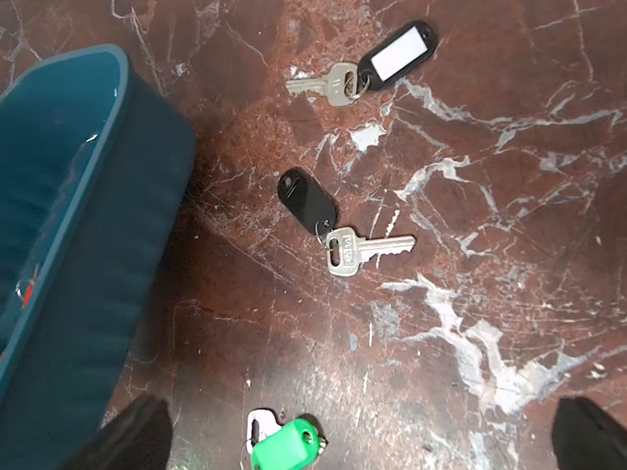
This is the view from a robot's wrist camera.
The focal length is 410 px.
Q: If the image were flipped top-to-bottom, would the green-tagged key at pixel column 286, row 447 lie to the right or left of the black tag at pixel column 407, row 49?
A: Left.
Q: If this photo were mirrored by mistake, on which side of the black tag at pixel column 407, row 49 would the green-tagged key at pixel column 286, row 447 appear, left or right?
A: Right.
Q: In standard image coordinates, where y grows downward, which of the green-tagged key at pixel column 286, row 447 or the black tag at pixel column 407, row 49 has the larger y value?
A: The green-tagged key.
